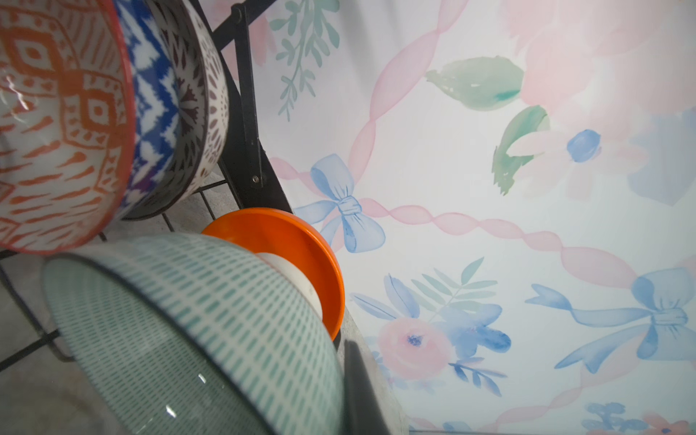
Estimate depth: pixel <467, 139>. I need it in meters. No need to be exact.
Maybe 0.27 m.
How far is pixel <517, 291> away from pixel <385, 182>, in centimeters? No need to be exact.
About 23 cm.
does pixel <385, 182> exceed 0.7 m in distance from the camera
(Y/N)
N
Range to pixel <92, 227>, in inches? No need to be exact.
4 in, roughly.
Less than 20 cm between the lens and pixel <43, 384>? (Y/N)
Y
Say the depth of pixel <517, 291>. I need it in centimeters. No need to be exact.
About 33 cm.
